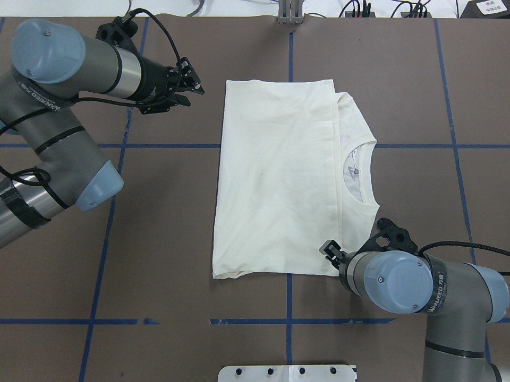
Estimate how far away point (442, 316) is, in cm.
49.3
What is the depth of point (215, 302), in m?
0.768
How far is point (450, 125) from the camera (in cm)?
92.7
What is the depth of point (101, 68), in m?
0.508
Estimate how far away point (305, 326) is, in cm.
75.7
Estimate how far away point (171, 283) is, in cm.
78.4
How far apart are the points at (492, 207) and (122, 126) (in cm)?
89.8
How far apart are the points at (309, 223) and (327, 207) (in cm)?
5.6
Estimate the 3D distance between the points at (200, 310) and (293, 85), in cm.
58.1
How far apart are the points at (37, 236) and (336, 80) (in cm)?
78.9
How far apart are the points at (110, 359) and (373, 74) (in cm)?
88.7
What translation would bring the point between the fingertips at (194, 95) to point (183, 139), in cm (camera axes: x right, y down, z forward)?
-6.5, 7.1, 13.6
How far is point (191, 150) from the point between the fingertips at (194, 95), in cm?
16.8
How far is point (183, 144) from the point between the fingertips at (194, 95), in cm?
17.0
